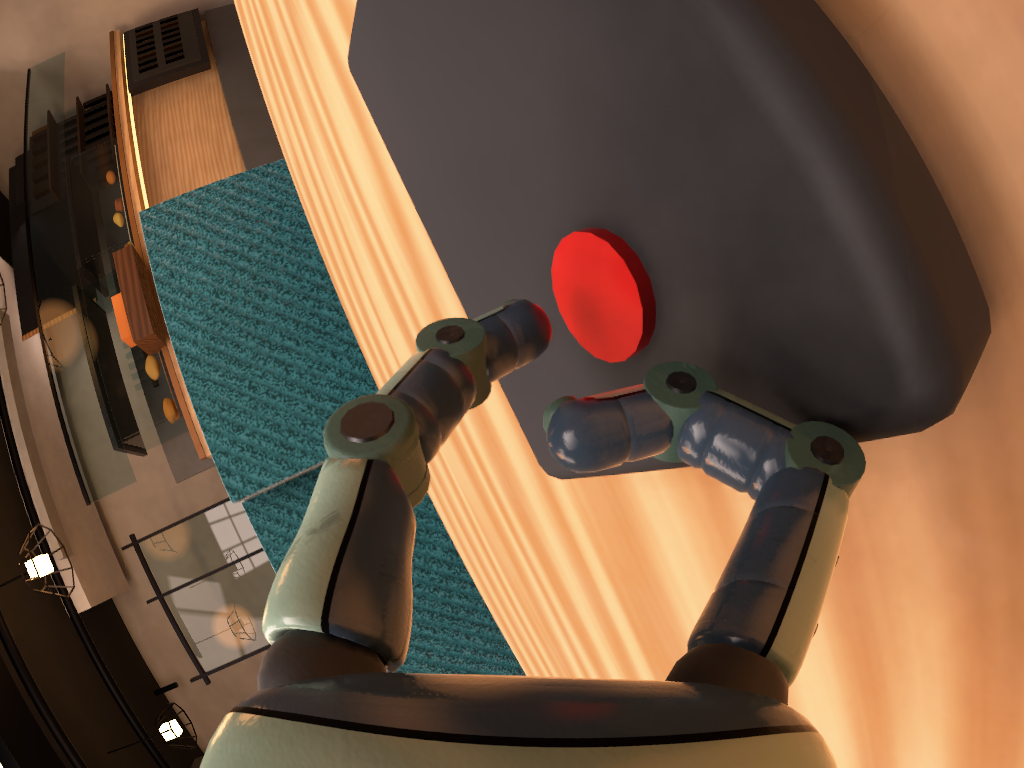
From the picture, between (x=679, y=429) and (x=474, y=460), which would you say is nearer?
(x=679, y=429)

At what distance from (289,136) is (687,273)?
589 millimetres

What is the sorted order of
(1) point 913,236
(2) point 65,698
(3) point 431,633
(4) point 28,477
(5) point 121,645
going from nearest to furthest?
(1) point 913,236
(3) point 431,633
(2) point 65,698
(4) point 28,477
(5) point 121,645

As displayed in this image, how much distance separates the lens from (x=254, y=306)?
69.7 cm

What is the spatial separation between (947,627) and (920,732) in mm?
50

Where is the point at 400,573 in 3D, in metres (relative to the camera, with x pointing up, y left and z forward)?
(-0.020, 0.012, 0.051)

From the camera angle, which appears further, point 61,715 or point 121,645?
point 121,645

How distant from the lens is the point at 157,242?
2.147 feet

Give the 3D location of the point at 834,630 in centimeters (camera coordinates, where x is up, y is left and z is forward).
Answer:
(-7.4, -9.7, 12.0)

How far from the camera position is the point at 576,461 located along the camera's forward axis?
0.066 meters

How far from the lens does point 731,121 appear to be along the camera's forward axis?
5.7cm

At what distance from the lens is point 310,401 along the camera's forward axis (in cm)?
70.2

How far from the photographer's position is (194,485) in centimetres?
503.1

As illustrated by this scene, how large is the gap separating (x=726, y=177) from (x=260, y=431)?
725 mm

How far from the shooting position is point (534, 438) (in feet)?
0.500

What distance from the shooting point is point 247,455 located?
2.145 ft

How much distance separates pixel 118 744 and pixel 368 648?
18.443 feet

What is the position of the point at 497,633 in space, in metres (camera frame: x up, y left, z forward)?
(-0.425, 0.025, 0.802)

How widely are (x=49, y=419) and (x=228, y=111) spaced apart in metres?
3.712

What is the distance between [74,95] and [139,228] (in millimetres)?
3170

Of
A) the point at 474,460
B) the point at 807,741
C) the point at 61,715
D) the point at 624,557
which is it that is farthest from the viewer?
the point at 61,715

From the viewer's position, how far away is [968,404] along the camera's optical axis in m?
0.071

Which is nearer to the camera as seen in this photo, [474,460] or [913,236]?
[913,236]
